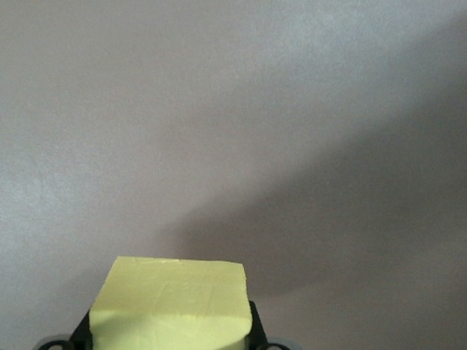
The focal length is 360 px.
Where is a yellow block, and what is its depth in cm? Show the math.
Location: (170, 319)
Edge pixels: (91, 333), (244, 336)
Span in the image = sqrt((244 - 91)^2 + (336 - 333)^2) = 153 px
Real span ≈ 5.6 cm
Depth = focal length * real span / span in the image = 360 * 5.6 / 153 = 13.2 cm
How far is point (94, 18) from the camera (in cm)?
22.4
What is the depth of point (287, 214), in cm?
24.6
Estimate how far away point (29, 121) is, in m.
0.231
